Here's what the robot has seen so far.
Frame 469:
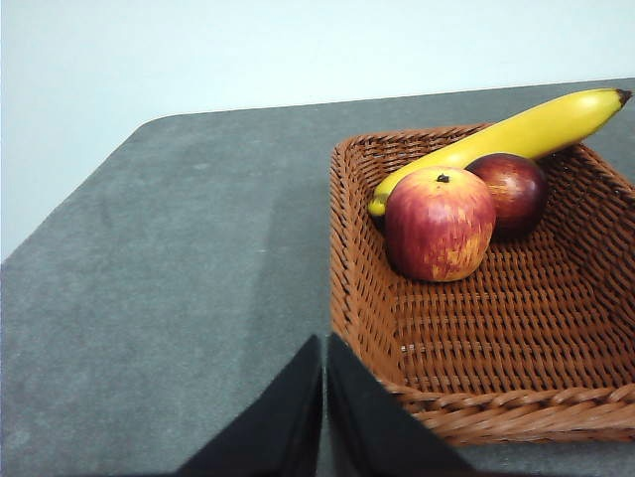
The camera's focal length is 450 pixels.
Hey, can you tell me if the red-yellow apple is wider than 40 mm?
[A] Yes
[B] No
A
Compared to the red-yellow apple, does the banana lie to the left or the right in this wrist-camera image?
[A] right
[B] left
A
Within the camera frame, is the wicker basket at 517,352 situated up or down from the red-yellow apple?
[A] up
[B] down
B
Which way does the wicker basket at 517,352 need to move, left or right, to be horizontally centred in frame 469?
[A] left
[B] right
A
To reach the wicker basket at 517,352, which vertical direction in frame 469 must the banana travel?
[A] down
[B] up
A
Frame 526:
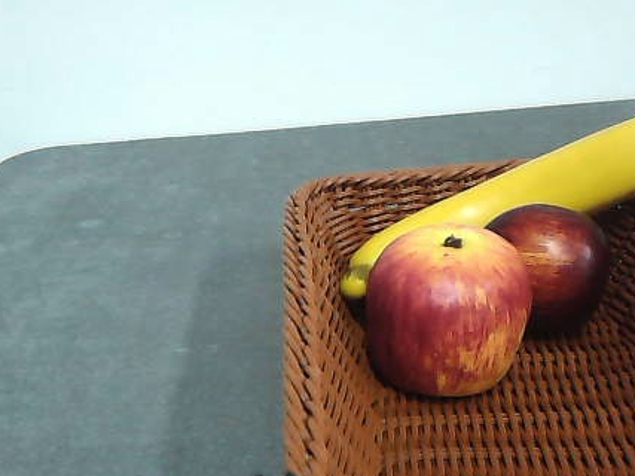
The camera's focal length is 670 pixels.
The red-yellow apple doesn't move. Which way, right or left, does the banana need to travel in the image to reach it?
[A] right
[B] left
B
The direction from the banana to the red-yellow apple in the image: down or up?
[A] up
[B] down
B
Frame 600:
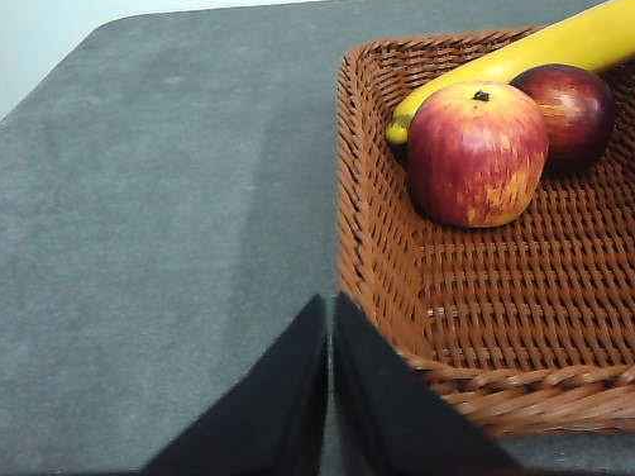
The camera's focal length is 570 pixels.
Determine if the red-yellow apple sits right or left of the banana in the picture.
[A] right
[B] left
B
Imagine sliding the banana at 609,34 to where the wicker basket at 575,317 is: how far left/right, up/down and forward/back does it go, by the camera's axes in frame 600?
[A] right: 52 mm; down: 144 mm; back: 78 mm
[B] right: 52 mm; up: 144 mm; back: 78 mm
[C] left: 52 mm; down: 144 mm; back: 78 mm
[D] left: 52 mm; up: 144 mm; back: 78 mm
C
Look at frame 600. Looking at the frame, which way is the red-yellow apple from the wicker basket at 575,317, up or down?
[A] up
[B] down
A
